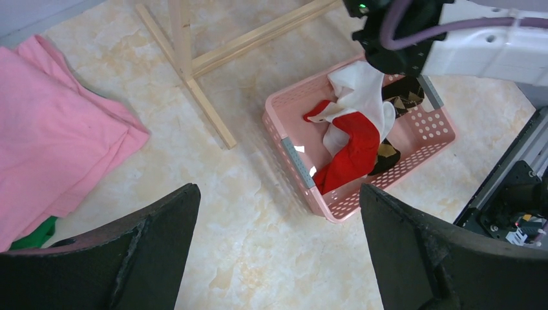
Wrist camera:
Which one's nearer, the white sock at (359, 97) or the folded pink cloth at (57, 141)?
the folded pink cloth
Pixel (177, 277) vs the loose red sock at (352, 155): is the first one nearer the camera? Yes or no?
yes
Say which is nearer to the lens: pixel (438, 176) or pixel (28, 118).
pixel (28, 118)
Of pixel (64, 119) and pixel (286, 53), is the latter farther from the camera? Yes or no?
yes
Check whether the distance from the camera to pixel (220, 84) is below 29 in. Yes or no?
yes
